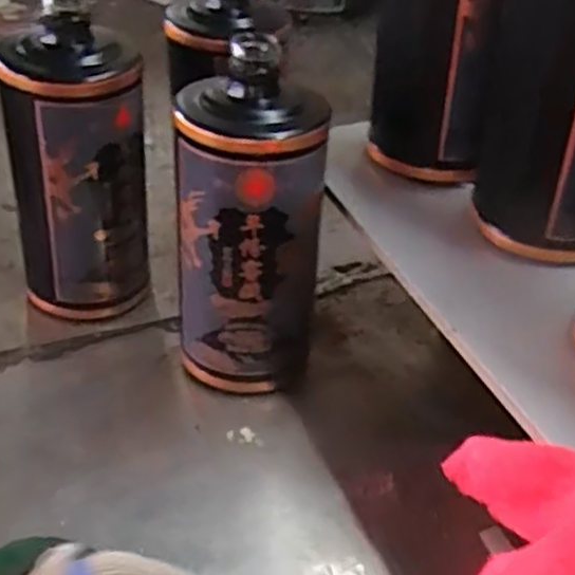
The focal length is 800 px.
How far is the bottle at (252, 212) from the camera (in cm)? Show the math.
Opposite edges: (252, 32), (252, 393)
True size ≈ 20.0 cm
Apparent size = 393 - 32 = 361 px
Distance = focal length × true size / apparent size = 800 × 20.0 / 361 = 44.3 cm
